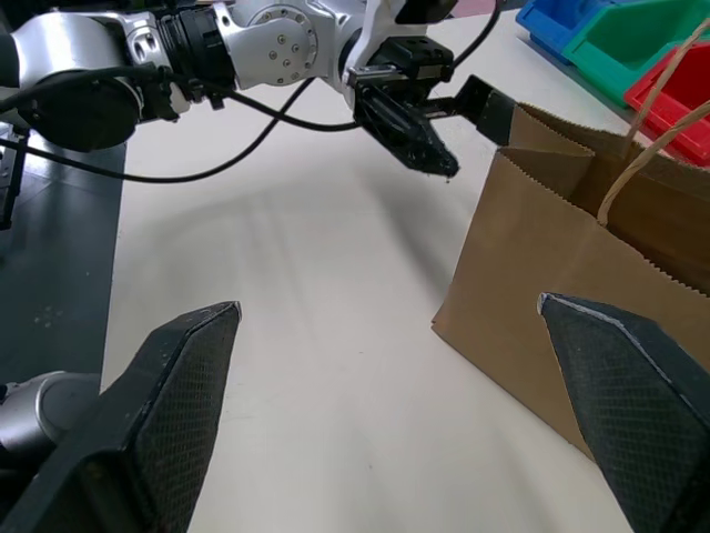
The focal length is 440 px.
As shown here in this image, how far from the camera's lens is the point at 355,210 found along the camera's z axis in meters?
0.381

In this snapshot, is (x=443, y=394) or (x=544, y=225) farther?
(x=443, y=394)

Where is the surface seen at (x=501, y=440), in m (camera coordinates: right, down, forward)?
(0.091, 0.104, 0.260)

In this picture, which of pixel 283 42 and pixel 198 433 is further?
pixel 283 42

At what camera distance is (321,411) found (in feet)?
0.899

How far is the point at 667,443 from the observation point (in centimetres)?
6.3

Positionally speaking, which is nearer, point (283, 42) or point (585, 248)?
point (585, 248)

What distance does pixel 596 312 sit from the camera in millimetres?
83

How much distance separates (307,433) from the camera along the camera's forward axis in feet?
0.872

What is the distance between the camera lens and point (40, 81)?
24.4 cm

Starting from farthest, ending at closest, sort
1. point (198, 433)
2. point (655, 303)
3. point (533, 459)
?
1. point (533, 459)
2. point (655, 303)
3. point (198, 433)

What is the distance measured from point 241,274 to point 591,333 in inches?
11.38

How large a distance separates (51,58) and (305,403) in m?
0.250

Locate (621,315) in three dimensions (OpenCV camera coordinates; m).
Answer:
(0.049, 0.009, 0.078)

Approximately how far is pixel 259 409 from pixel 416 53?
0.769 feet

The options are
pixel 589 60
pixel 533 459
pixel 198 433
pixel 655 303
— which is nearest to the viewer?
pixel 198 433

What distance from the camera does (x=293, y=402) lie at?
0.914 feet

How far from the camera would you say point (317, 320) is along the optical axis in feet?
1.034

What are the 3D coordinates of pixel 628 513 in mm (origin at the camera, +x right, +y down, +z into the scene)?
(47, 41, 72)

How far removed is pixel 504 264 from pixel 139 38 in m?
0.258

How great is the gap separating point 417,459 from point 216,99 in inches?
10.48

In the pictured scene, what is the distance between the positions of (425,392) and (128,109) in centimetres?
25.7

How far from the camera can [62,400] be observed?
35.4cm
